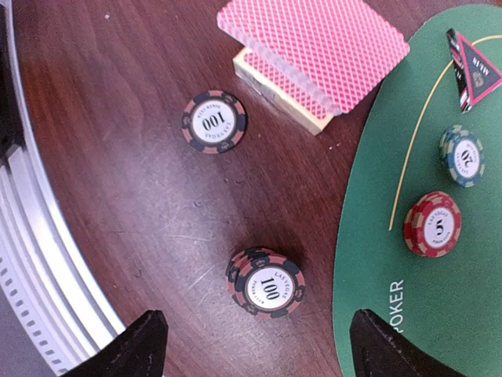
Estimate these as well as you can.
Operator: To the gripper's fingertips, which is closer: the red chip located at (432, 224) or the blue poker chip located at (462, 155)?
Robot: red chip
Operator: Quick question: the metal rail located at (31, 259) or the pink-backed cards located at (314, 47), which is closer to the gripper's fingertips?
Robot: pink-backed cards
